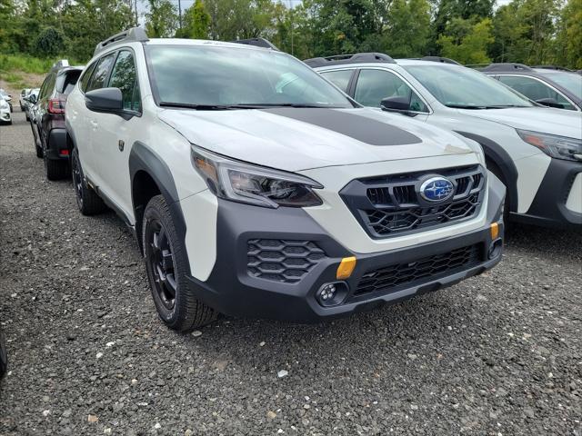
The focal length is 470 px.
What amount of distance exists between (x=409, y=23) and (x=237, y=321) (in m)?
45.6

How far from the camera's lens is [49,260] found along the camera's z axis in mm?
3748

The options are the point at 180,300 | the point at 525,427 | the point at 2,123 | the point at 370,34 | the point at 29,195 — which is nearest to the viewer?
the point at 525,427

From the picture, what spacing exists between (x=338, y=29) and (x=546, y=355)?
1815 inches

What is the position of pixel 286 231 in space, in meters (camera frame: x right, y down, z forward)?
(-0.02, 0.06, 1.98)

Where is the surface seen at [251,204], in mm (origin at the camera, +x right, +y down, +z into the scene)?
(-172, -57, 2031)

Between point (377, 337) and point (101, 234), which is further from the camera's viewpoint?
point (101, 234)

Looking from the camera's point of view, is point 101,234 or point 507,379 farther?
point 101,234

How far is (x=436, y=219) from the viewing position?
2320 millimetres

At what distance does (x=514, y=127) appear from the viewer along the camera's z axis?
3.89m

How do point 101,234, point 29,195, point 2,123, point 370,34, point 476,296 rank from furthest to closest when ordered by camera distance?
point 370,34
point 2,123
point 29,195
point 101,234
point 476,296

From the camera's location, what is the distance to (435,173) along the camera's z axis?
232 cm

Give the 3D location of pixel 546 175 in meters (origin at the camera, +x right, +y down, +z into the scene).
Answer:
(2.00, -0.33, 3.64)

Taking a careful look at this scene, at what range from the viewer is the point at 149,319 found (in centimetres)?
285

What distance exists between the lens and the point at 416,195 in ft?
7.22

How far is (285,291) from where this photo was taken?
2006 mm

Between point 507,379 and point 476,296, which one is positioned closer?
point 507,379

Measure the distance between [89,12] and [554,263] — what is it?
2016 inches

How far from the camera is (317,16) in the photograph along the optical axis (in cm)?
4653

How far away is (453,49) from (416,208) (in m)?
42.4

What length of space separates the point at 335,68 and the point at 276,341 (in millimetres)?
4124

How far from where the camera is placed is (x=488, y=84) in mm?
5137

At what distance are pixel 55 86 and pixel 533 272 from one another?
639 centimetres
